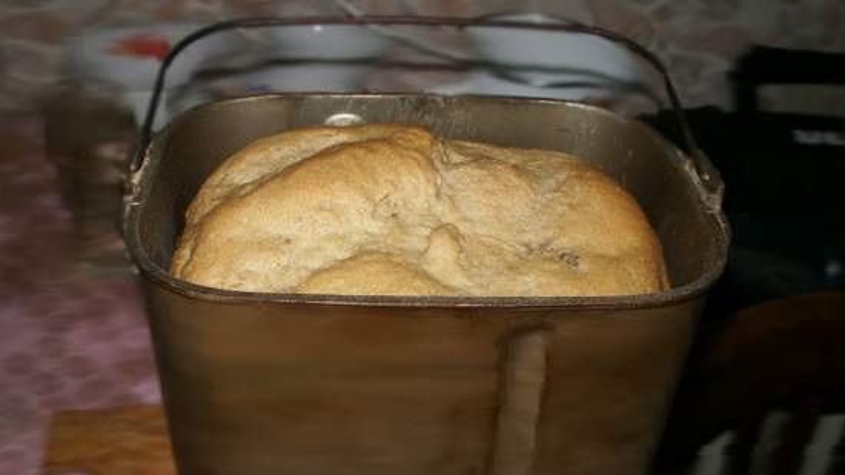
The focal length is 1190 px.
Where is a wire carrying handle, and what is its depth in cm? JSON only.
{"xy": [415, 20], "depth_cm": 43.7}
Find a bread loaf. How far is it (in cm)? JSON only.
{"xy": [412, 217], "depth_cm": 42.2}
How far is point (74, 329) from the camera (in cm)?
54.8
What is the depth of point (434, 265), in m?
0.40
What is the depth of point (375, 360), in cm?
35.5
